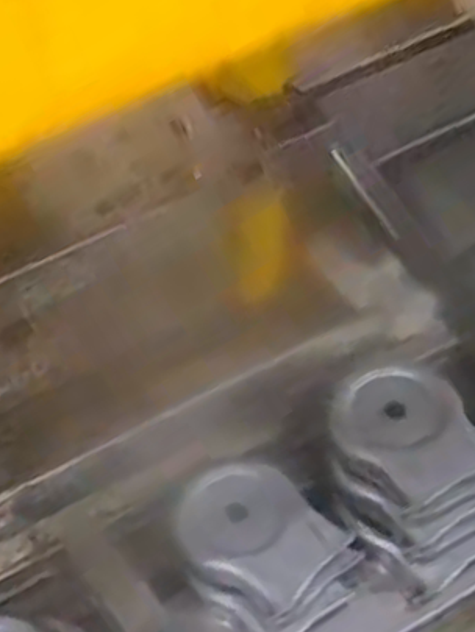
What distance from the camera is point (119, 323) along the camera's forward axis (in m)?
0.646

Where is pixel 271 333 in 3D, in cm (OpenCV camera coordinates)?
(2.6, 1.5, 72.6)

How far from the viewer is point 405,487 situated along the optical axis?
0.642 metres

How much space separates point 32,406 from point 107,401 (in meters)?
0.064

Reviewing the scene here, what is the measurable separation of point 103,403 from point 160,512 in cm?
9.6

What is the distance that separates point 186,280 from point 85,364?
0.384ft

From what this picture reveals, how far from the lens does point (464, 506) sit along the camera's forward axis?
64.6cm

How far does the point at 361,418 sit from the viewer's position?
675mm

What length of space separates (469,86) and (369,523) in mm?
525

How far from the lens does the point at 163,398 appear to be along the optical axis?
684 millimetres

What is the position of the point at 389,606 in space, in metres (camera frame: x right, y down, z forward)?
(0.114, 0.216, 0.656)

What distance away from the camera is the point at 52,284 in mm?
551

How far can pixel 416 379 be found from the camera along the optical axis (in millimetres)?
712

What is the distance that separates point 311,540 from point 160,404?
15.3 centimetres

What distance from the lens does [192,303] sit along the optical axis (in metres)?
0.697

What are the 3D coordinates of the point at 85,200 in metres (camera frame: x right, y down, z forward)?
(-0.094, -0.069, 0.569)

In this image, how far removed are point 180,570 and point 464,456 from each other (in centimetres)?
22.3

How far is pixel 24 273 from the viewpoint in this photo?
1.742 feet
